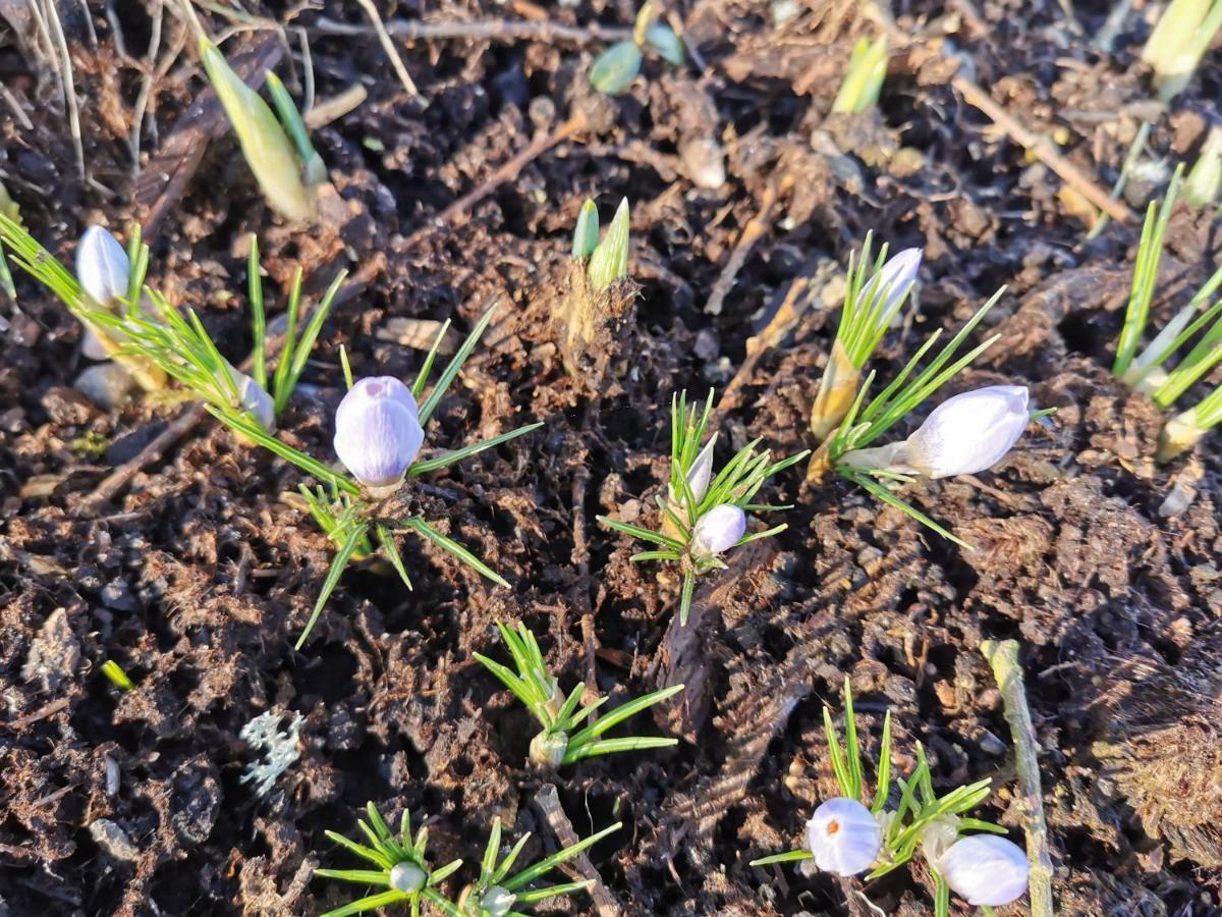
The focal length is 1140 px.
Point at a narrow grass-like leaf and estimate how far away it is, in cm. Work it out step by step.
Location: (334, 577)
Edge pixels: (297, 649), (360, 525)
Apparent size = sqrt((360 - 297)^2 + (649 - 525)^2) = 139 px
Physical size ≈ 3.0 cm
Depth = focal length * physical size / apparent size = 1140 * 3.0 / 139 = 24.6 cm
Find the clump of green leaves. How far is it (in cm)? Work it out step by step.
Location: (375, 511)
Edge pixels: (297, 648), (493, 306)
Apparent size = sqrt((493 - 297)^2 + (648 - 306)^2) = 394 px
Physical size ≈ 8.9 cm
Depth = focal length * physical size / apparent size = 1140 * 8.9 / 394 = 25.8 cm
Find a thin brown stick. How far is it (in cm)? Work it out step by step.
Location: (485, 31)
Edge pixels: (312, 29), (629, 33)
Apparent size = sqrt((629 - 312)^2 + (33 - 29)^2) = 317 px
Physical size ≈ 9.3 cm
Depth = focal length * physical size / apparent size = 1140 * 9.3 / 317 = 33.4 cm
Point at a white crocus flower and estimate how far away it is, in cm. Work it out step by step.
Location: (955, 436)
Edge pixels: (843, 464), (1029, 410)
Apparent size = sqrt((1029 - 843)^2 + (464 - 410)^2) = 194 px
Physical size ≈ 4.3 cm
Depth = focal length * physical size / apparent size = 1140 * 4.3 / 194 = 25.3 cm
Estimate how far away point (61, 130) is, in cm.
29.6
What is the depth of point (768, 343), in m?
0.305
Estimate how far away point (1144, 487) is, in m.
0.283
